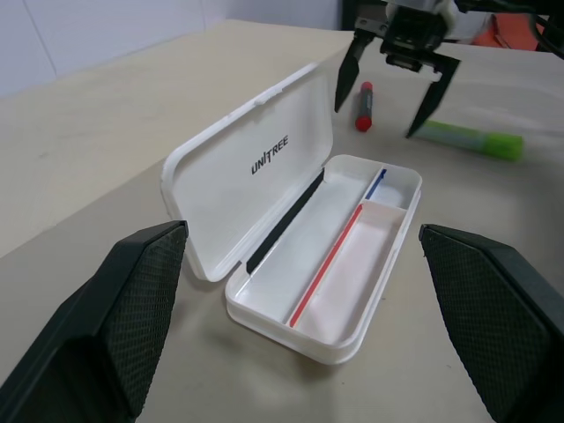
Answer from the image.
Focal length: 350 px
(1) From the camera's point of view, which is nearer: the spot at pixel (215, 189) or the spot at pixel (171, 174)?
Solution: the spot at pixel (171, 174)
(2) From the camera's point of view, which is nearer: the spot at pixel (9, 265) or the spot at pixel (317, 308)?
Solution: the spot at pixel (317, 308)
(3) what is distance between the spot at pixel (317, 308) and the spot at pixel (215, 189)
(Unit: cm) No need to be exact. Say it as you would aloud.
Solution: nine centimetres
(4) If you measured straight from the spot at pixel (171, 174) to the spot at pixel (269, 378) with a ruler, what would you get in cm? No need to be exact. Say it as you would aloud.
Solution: twelve centimetres
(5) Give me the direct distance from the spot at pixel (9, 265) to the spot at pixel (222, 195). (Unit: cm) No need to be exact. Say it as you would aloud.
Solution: eighteen centimetres
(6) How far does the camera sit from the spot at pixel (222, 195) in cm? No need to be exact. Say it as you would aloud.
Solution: twenty centimetres
